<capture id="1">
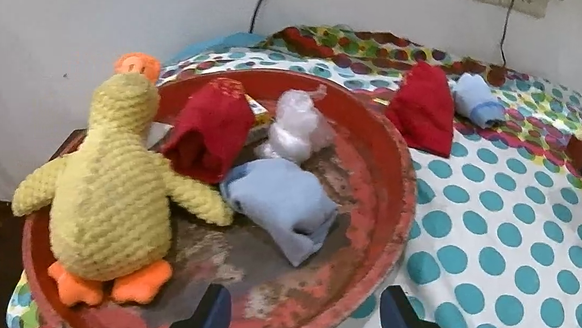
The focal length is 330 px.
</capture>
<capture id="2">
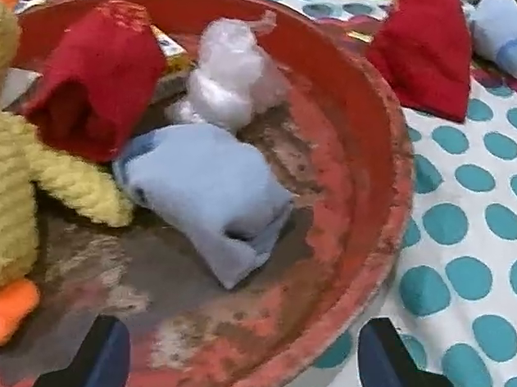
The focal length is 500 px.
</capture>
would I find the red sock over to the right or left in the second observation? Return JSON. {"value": "right"}
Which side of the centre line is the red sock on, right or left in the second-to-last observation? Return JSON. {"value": "right"}
